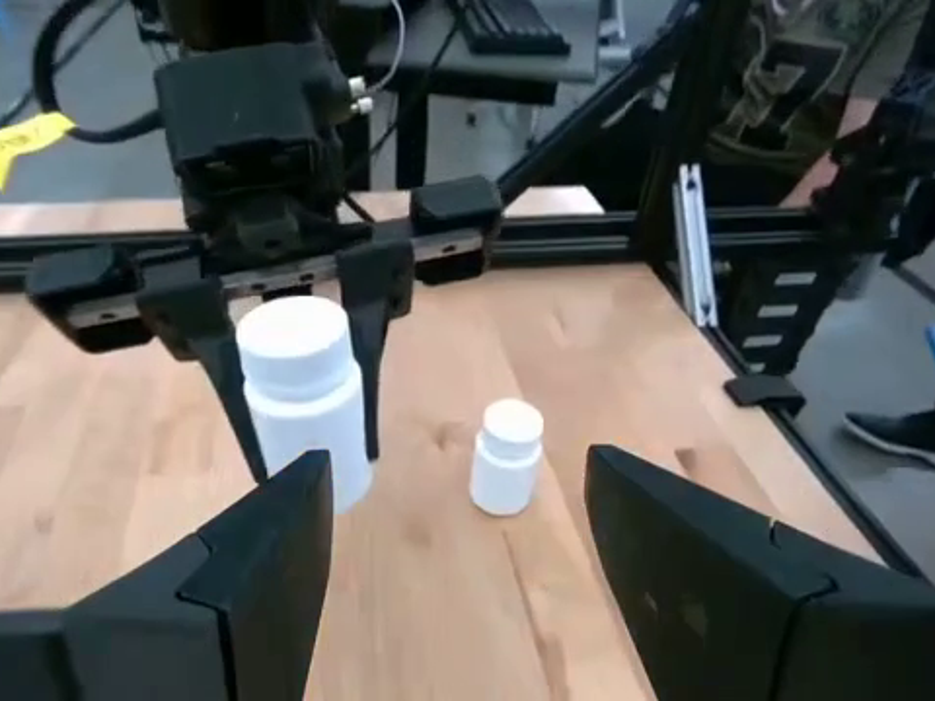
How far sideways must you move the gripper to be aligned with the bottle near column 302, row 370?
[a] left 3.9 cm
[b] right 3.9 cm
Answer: a
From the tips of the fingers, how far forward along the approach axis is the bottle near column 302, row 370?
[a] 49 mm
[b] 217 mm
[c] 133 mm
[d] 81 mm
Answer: d
